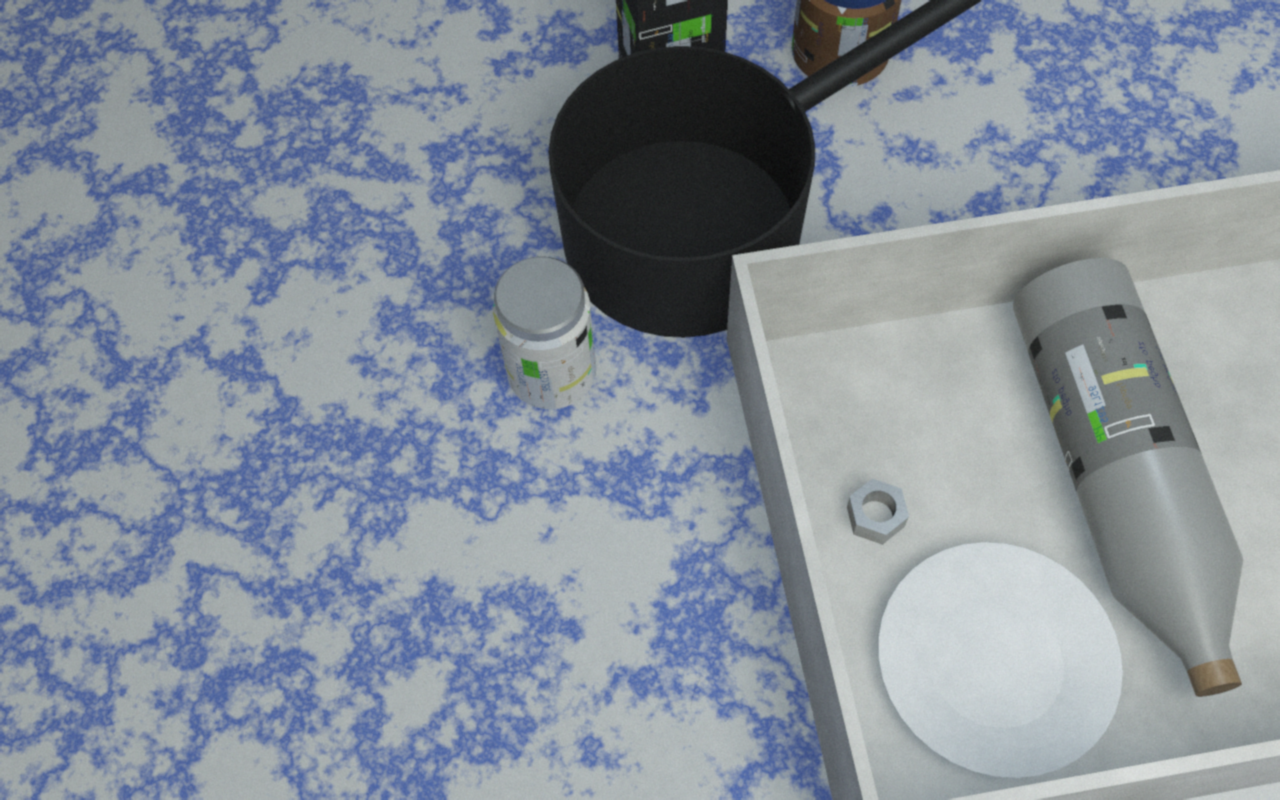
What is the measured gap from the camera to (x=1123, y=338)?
95.6 cm

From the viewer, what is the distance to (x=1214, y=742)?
91.2 cm

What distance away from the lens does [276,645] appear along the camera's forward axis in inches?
37.81

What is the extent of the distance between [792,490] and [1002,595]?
19.5 centimetres

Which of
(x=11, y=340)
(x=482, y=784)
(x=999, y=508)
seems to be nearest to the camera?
(x=482, y=784)

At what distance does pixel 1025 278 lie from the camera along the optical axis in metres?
1.04

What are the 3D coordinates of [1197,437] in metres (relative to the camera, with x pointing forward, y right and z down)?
(1.015, 0.419, 0.028)

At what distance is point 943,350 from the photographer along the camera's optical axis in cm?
105.4

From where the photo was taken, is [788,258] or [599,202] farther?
[599,202]

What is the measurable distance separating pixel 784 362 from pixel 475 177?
31.2 cm

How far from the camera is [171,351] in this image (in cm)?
107.3

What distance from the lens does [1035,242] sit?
99.8cm

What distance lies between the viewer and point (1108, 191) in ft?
3.69

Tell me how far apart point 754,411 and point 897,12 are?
385mm

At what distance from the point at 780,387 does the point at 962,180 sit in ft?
0.83

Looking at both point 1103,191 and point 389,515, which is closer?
point 389,515

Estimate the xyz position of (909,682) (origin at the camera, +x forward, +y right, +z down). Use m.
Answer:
(0.923, 0.184, 0.193)
